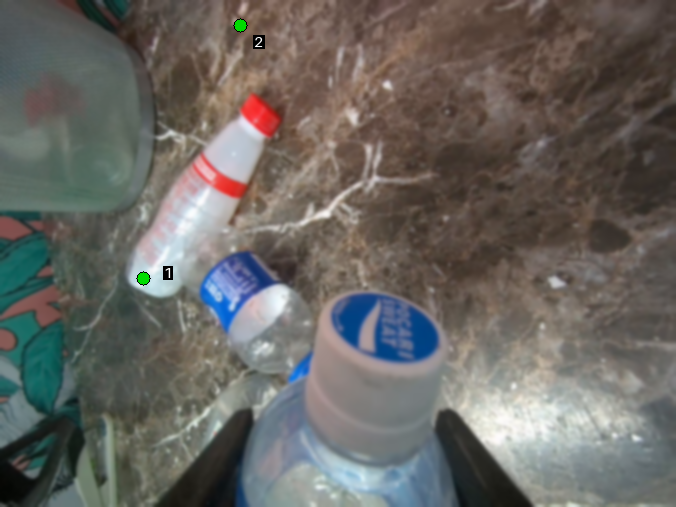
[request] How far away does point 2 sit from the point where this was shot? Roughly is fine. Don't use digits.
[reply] twenty-eight centimetres
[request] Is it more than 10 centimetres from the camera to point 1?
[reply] yes
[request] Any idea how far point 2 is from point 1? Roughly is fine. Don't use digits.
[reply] twenty-four centimetres
